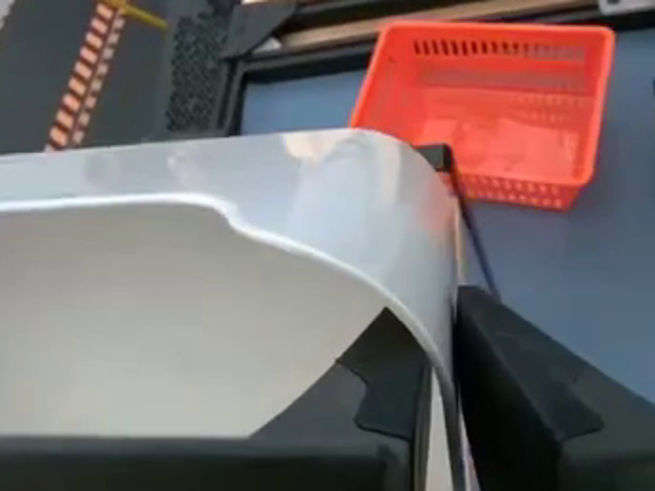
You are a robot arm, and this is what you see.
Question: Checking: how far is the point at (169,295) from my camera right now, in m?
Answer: 0.159 m.

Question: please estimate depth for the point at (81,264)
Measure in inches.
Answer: About 6.3 in from the camera.

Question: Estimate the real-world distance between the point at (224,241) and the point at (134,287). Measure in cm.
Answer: ~2.8 cm

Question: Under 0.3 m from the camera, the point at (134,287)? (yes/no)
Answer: yes

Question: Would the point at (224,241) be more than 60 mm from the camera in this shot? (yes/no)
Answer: yes

